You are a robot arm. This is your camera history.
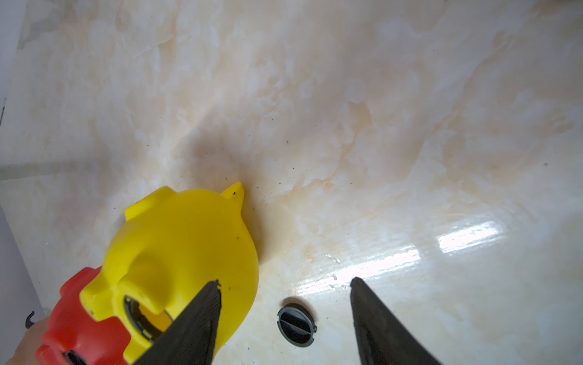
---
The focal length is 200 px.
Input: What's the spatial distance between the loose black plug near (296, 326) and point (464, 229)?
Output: roughly 6.2 inches
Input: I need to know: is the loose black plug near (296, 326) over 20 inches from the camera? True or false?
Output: false
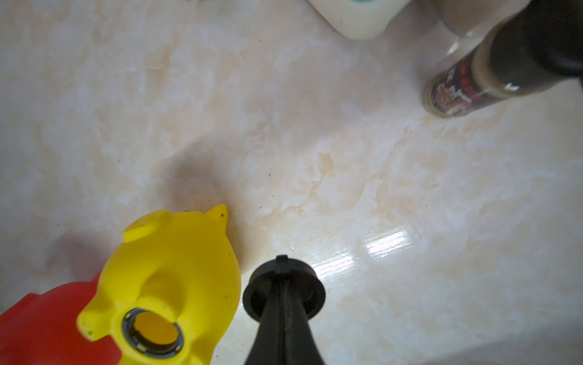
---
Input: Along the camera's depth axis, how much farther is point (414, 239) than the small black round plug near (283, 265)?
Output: roughly 4.2 inches
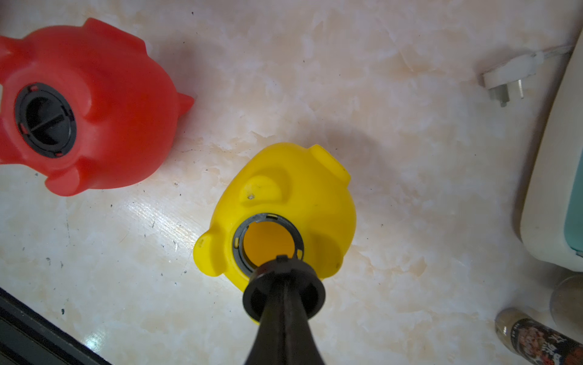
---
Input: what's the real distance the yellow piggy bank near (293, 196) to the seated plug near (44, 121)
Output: roughly 6.7 inches
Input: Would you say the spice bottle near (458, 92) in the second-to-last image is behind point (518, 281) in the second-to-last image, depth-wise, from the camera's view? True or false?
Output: false
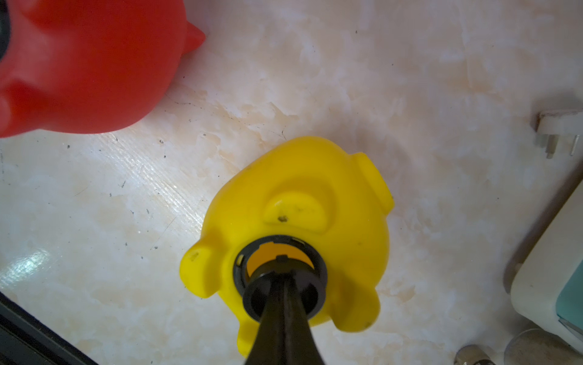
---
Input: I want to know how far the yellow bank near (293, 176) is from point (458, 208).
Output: roughly 8.3 inches
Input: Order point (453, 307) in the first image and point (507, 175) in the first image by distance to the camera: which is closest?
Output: point (507, 175) in the first image
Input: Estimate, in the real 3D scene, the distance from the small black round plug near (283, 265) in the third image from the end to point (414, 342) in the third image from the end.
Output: roughly 8.4 inches
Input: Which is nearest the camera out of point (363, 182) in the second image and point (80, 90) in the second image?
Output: point (363, 182) in the second image
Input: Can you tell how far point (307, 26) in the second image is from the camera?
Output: roughly 7.7 inches
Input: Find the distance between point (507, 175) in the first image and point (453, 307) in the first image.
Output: roughly 3.4 inches
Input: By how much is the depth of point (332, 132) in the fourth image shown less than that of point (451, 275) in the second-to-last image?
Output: 1.5 inches
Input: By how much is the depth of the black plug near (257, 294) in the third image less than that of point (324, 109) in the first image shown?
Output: 2.4 inches
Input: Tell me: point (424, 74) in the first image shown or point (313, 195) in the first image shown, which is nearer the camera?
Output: point (424, 74) in the first image shown
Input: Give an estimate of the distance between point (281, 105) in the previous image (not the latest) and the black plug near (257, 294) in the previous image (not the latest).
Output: roughly 7.1 inches
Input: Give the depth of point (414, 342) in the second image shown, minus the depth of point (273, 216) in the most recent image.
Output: 4.7 inches
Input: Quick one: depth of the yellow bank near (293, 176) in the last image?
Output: roughly 3.8 inches
